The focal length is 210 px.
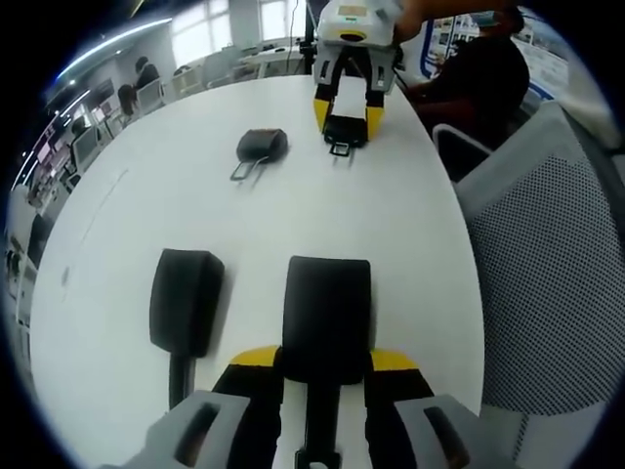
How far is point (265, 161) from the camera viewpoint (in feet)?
0.713

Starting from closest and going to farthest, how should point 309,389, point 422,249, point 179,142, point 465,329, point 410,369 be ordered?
point 410,369
point 309,389
point 465,329
point 422,249
point 179,142

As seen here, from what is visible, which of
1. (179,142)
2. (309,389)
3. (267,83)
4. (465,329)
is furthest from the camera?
(267,83)

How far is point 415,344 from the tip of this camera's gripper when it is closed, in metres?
0.065

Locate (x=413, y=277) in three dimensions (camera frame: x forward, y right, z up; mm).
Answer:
(152, 73, -23)

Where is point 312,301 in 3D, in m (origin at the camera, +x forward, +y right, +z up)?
(0.105, -0.005, -0.027)

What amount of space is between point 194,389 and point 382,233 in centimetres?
19.6

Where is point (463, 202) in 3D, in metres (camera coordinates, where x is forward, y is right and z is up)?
(0.196, 0.165, 0.054)

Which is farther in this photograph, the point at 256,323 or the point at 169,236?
the point at 169,236

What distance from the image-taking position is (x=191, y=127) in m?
0.289

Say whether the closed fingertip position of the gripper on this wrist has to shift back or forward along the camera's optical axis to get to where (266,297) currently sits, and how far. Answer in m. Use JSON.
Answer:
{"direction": "forward", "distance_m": 0.027}

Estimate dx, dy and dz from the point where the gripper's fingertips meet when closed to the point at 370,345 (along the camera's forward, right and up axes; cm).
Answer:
(1.1, 3.0, -0.6)

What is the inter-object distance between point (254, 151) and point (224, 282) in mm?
141

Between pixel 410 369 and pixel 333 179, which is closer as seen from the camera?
pixel 410 369

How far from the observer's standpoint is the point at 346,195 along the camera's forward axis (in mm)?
191

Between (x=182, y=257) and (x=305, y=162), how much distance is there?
0.160 m

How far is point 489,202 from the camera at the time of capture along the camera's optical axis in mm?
163

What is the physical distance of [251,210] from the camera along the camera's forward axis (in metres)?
0.181

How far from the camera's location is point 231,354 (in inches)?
4.74

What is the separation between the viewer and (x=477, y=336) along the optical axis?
125mm

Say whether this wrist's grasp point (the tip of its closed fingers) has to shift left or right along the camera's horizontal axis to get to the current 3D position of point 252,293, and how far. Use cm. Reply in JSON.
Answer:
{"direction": "left", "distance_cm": 5.4}

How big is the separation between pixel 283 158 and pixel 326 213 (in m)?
0.096

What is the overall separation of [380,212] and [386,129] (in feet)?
0.576

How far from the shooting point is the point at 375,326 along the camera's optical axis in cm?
13.3

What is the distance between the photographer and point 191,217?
0.583 feet

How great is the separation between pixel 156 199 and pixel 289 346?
0.240m
